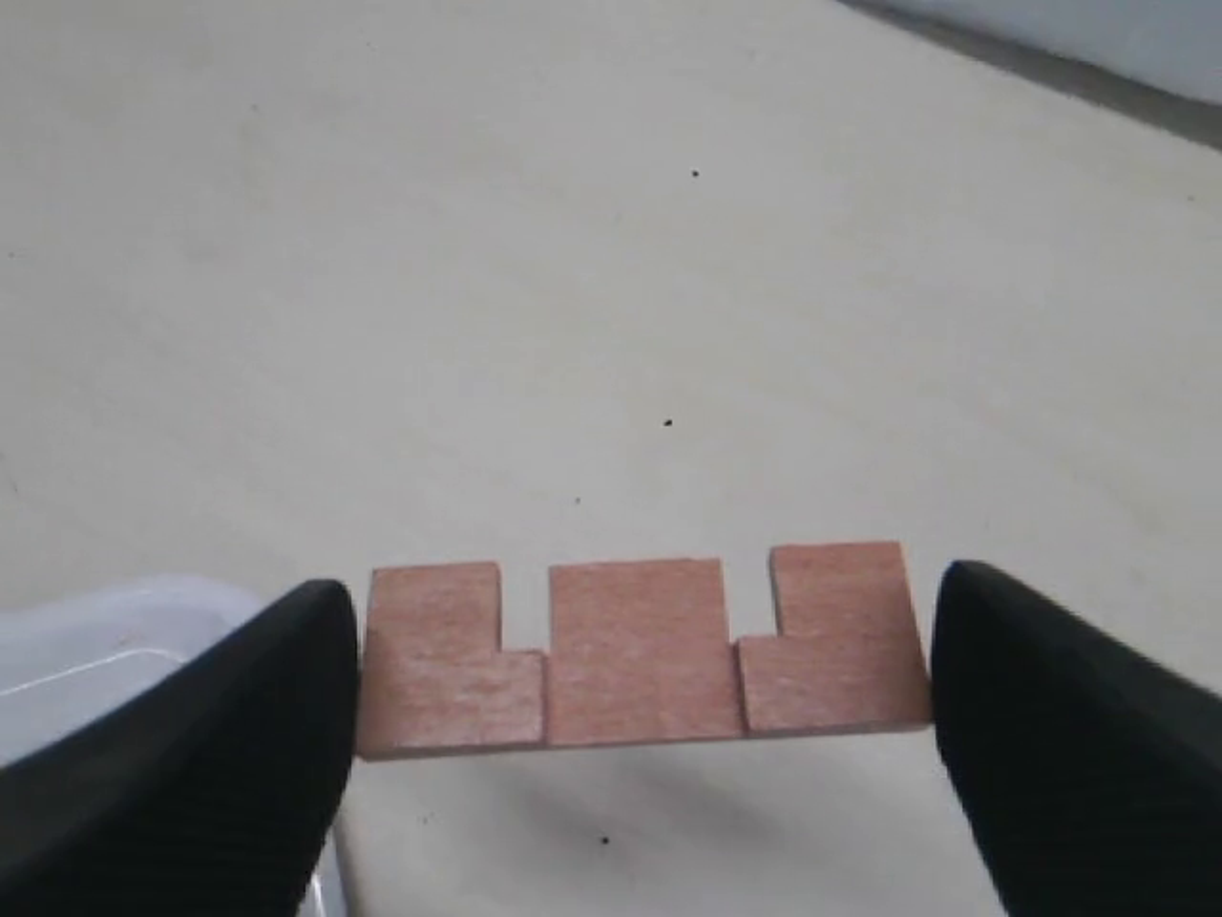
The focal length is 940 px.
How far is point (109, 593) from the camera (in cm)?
19.5
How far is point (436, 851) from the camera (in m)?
0.178
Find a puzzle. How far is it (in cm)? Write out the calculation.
Location: (642, 669)
Edge pixels: (634, 561), (645, 743)
Span in pixels = √((645 − 634)² + (743 − 561)²) = 182 px
Actual span ≈ 2.6 cm
Distance = focal length × actual span ÷ span in pixels = 940 × 2.6 ÷ 182 = 13.4 cm
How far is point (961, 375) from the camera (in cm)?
24.6
